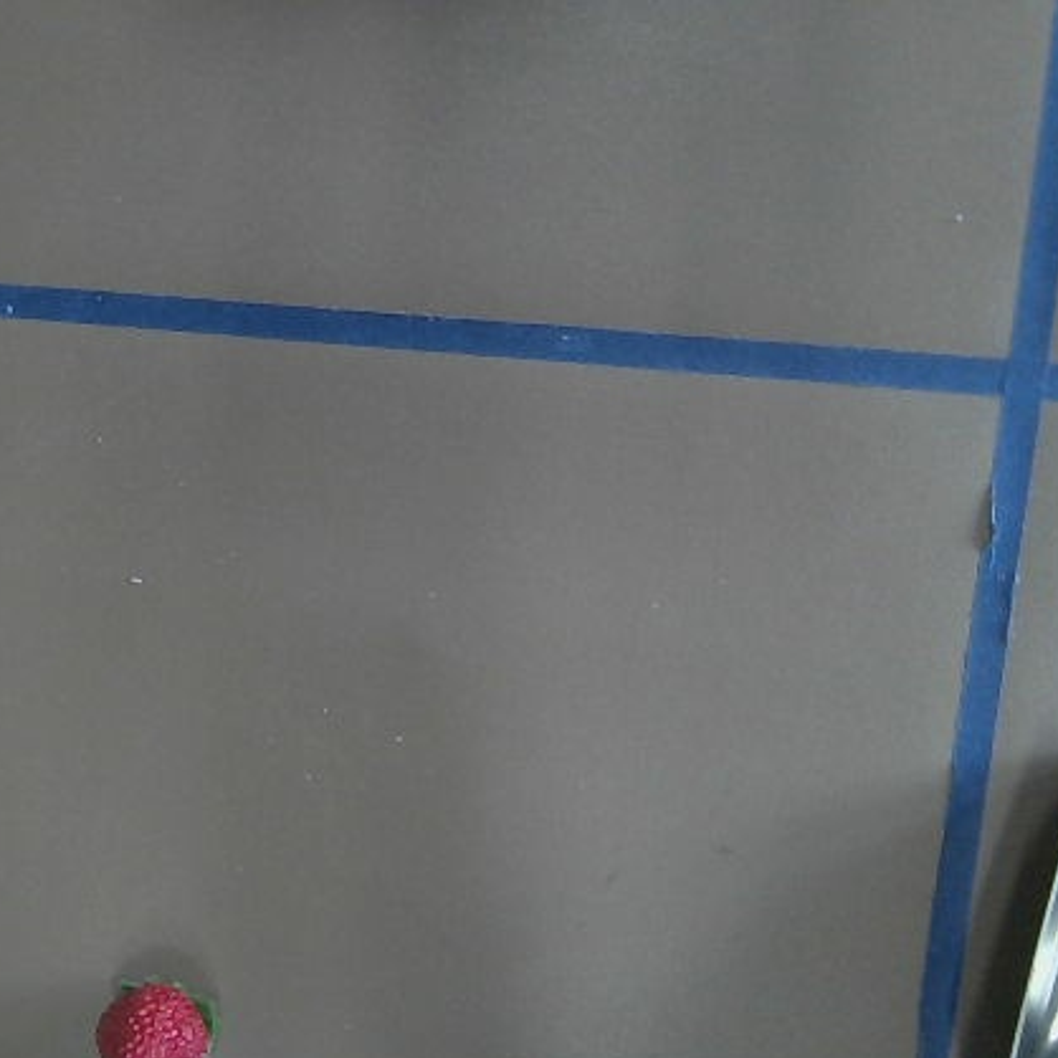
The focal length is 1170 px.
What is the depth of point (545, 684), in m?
0.334
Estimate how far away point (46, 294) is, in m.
0.346
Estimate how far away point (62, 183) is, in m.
0.344
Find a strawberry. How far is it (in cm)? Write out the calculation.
Position in the image: (153, 1036)
Endpoints: (97, 1036), (211, 1036)
Size in pixels = 211 − 97 = 114 px
True size ≈ 3.2 cm
Distance = focal length × true size ÷ size in pixels = 1170 × 3.2 ÷ 114 = 32.8 cm
